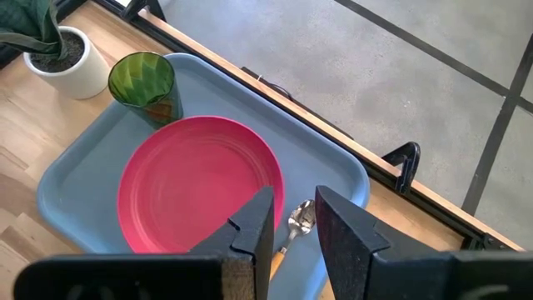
the spoon alignment move from the tool axis (centimeters) = 4.0 right / 19.9 down
distance, fingertips to the handle at pixel <278, 257> (centimeters) = 34.7
the spoon offset from fingertips along pointing direction (centimeters) = 26.9
